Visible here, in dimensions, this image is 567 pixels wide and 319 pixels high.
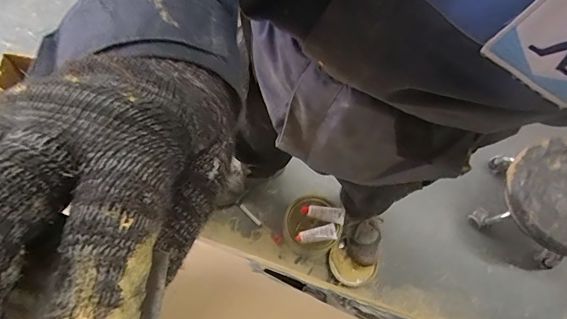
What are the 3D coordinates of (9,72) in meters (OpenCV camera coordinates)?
(-0.660, -0.209, 0.991)

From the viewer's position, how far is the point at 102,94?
0.463 feet

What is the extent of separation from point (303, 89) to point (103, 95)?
0.260 m

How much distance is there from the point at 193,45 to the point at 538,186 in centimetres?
120.2

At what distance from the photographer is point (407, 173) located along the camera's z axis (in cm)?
43.9

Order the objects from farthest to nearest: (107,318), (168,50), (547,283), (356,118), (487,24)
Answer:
(547,283) > (356,118) > (487,24) > (168,50) > (107,318)

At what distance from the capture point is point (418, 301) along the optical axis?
121.3 centimetres

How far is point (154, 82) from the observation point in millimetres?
157

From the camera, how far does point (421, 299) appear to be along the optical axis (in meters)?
1.217

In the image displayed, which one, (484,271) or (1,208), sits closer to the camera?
(1,208)

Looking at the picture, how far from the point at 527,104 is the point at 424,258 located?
43.42 inches

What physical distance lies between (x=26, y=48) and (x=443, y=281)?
153.8 centimetres

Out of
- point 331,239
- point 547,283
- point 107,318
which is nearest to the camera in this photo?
point 107,318

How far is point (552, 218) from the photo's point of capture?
43.30 inches

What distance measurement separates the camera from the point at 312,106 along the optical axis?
0.390 m

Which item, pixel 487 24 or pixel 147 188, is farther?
pixel 487 24

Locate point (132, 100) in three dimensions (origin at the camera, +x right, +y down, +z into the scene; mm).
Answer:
(-53, -20, 143)

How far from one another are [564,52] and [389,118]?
0.145 m

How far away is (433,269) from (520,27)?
115.6 cm

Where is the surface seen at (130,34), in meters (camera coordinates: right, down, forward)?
(-0.067, -0.055, 0.180)

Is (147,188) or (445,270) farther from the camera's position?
(445,270)

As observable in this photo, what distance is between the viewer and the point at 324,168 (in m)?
0.484

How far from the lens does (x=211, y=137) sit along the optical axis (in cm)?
16.7
